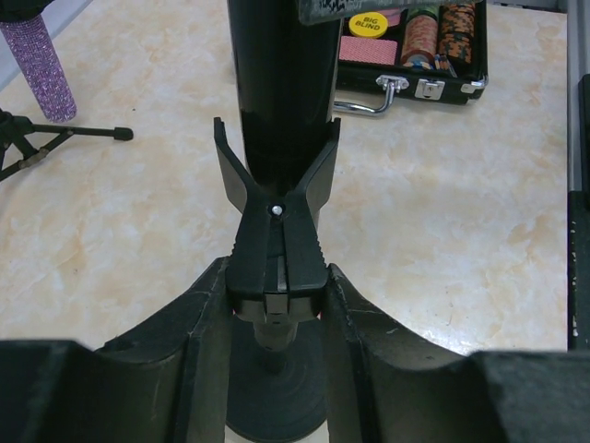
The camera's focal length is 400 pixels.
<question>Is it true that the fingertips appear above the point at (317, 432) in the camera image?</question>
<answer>Yes</answer>
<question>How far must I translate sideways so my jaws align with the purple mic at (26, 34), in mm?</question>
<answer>Left by 238 millimeters</answer>
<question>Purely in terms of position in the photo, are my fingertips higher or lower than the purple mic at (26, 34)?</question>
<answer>Lower</answer>
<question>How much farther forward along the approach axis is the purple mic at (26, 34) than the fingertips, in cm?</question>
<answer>About 29.6 centimeters</answer>
